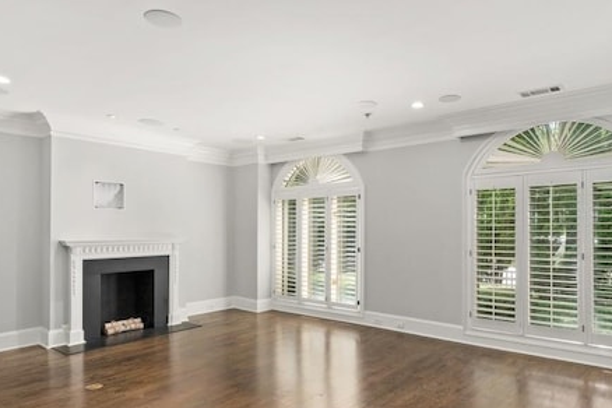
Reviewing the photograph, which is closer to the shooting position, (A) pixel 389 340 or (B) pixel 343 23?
(B) pixel 343 23

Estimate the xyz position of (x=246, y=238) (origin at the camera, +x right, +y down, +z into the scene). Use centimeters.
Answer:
(-100, 61, 754)

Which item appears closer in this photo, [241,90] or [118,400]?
[118,400]

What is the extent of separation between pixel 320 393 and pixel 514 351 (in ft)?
8.15

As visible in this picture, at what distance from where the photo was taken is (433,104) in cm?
466

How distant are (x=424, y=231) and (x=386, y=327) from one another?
4.85 feet

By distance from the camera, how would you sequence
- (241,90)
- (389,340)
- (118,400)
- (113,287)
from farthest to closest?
(113,287), (389,340), (241,90), (118,400)

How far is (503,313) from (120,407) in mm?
4021

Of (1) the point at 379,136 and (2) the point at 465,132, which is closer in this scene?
(2) the point at 465,132

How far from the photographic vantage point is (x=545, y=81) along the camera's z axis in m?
3.88

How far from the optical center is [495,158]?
4.95 m

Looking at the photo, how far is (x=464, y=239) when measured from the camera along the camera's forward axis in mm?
5116

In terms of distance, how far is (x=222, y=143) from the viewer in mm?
7054

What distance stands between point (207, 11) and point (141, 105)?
2461 millimetres

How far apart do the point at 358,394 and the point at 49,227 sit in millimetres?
4363

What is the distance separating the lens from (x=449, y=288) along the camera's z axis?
521cm

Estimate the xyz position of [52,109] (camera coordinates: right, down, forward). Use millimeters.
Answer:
(-2865, -1063, 5268)

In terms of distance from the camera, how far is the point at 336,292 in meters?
6.43

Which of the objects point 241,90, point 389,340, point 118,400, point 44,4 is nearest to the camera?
point 44,4

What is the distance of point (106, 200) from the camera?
6181 millimetres

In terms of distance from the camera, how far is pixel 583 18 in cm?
273

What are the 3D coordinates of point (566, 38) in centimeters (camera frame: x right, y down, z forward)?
(192, -122, 301)

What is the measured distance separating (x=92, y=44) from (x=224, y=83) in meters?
1.13
